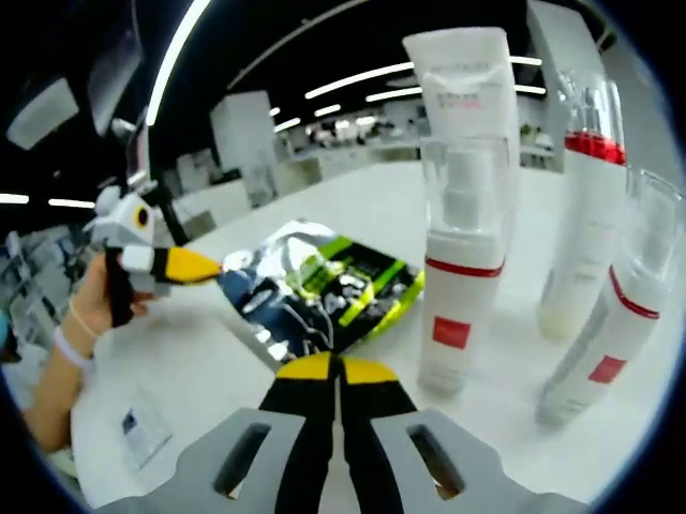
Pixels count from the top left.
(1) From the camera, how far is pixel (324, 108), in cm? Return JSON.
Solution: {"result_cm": 458}
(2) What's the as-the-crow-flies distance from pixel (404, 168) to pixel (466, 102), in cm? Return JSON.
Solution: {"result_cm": 72}
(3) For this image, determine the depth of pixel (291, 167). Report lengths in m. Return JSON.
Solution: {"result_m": 3.13}
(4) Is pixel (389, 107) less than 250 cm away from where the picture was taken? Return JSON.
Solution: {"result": false}
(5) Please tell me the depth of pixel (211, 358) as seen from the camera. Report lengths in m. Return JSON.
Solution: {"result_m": 0.15}
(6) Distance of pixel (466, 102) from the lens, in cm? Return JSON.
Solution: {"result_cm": 8}
